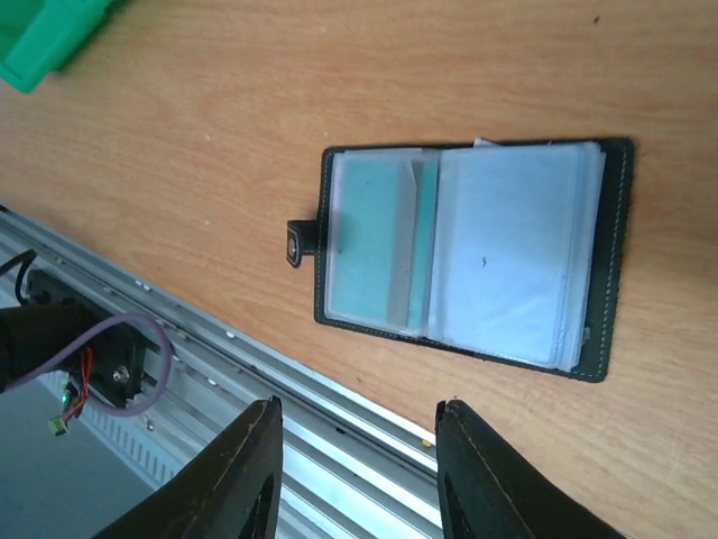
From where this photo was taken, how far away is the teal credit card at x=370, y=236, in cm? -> approx. 23.8 centimeters
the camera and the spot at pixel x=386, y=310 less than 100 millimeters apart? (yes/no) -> no
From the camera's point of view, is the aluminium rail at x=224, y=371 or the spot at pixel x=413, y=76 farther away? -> the aluminium rail at x=224, y=371
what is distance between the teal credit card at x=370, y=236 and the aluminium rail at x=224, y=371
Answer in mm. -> approx. 164 millimeters
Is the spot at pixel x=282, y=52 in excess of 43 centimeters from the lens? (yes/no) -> no
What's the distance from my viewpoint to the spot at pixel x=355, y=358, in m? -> approx. 0.259 meters
